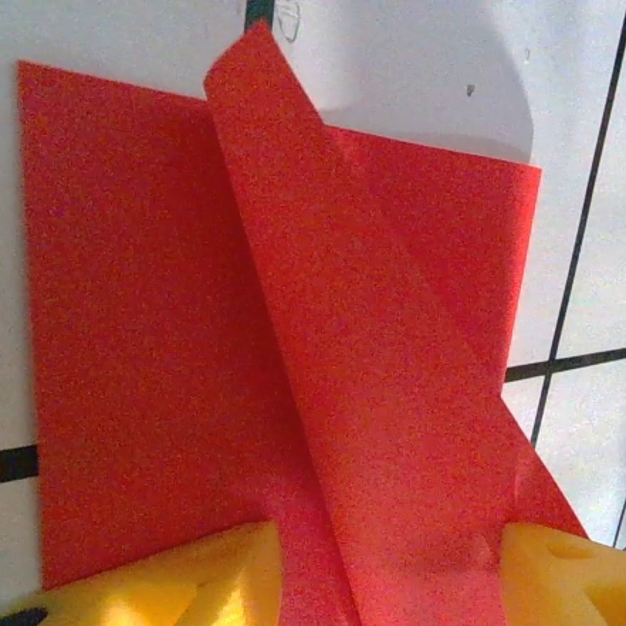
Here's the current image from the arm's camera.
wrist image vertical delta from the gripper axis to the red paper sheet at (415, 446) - 2.3 cm up
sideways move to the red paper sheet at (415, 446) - 0.4 cm right
